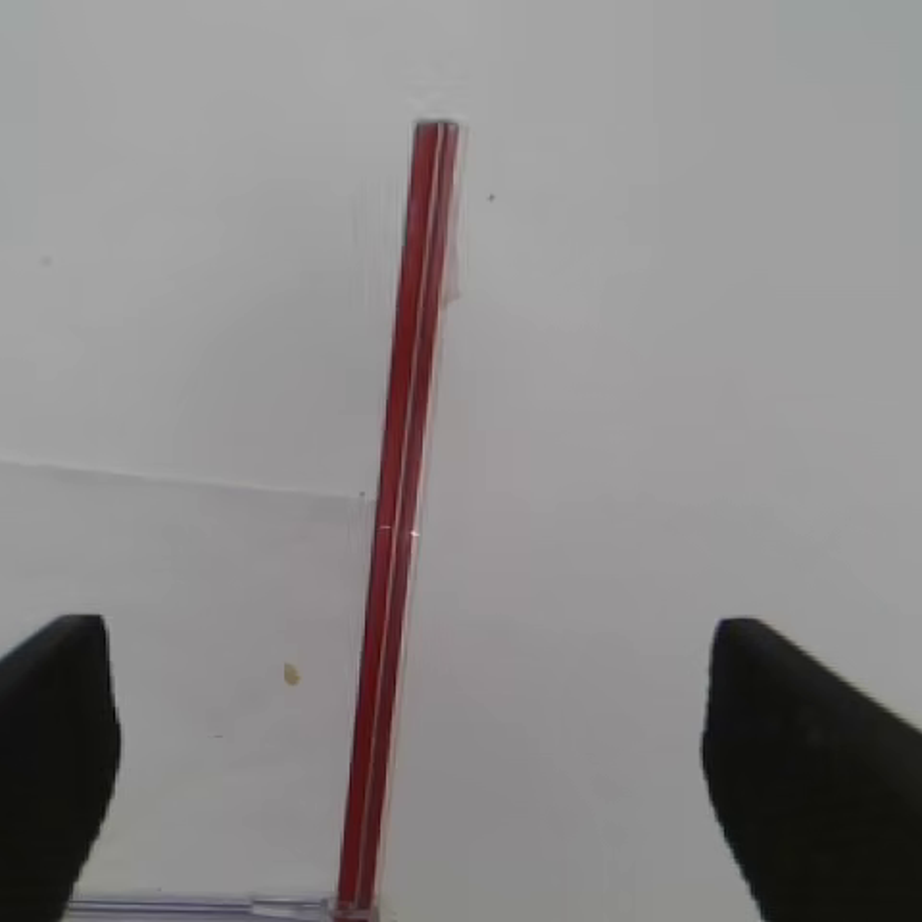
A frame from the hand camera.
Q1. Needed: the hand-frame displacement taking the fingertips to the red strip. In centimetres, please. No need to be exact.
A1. Right 1 cm; up 5 cm; forward 14 cm.

